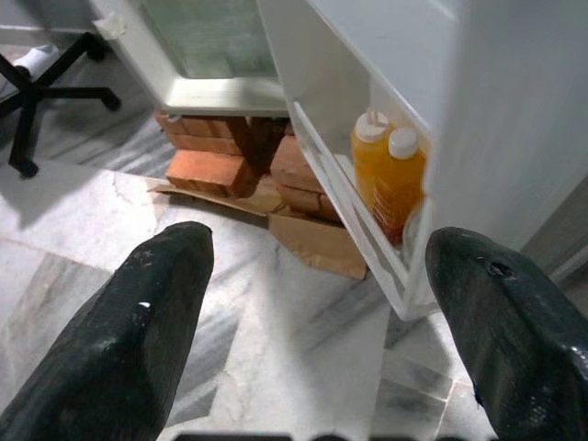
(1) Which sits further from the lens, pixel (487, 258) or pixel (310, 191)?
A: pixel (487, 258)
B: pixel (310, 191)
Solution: B
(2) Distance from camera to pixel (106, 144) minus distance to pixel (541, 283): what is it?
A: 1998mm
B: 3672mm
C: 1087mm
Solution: C
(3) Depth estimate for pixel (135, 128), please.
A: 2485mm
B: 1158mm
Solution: B
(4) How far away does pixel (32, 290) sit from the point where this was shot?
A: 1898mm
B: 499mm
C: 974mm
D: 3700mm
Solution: C
